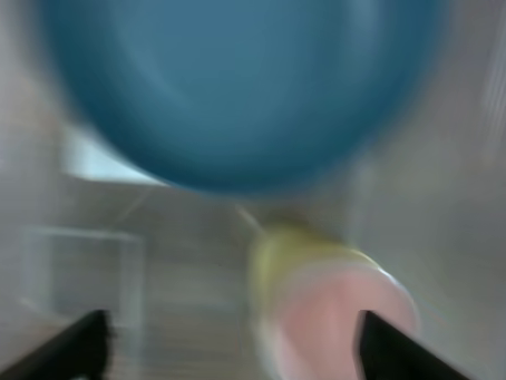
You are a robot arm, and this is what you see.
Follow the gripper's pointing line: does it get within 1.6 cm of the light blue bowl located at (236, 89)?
no
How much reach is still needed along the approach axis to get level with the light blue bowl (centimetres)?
16.4
